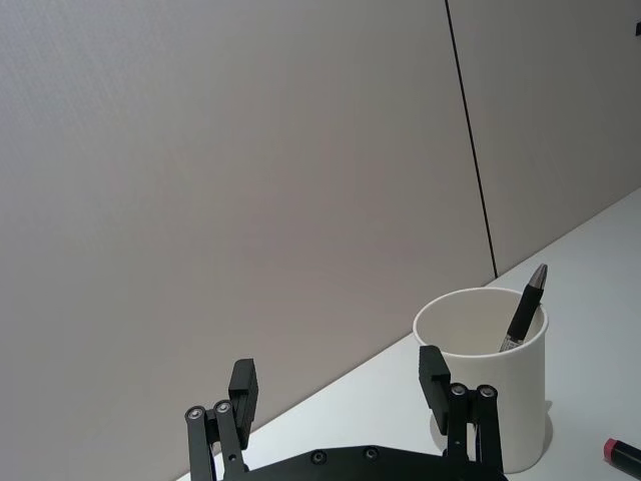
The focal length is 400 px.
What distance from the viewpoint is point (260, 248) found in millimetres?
371

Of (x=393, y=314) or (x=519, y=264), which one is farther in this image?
(x=519, y=264)

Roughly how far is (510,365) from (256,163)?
25.5cm

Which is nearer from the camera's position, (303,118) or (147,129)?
(147,129)

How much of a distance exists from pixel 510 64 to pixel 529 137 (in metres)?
0.099

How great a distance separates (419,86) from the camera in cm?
42.7

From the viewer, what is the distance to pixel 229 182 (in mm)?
349

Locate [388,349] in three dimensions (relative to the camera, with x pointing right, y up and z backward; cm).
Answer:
(7.5, -13.1, -45.1)

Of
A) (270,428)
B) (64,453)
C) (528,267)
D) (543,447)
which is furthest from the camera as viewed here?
(528,267)

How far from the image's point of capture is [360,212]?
0.416 m

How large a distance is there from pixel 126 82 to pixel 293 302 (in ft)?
0.789

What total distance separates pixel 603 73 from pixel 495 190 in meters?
0.279

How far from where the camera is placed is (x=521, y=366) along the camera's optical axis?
0.791ft

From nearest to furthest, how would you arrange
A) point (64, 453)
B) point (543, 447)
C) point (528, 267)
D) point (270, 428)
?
point (543, 447) < point (64, 453) < point (270, 428) < point (528, 267)

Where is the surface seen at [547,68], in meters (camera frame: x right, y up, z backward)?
(0.300, 0.221, -0.521)

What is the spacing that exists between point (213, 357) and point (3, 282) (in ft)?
0.569

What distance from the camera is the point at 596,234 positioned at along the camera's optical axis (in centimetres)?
56.3

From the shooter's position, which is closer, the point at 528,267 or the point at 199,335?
the point at 199,335

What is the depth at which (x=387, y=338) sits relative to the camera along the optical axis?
1.495 feet

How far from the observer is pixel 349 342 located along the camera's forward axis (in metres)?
0.433

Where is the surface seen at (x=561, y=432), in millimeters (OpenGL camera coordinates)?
(176, -145, -287)

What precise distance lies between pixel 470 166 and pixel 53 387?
1.554ft

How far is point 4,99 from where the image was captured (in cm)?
26.9
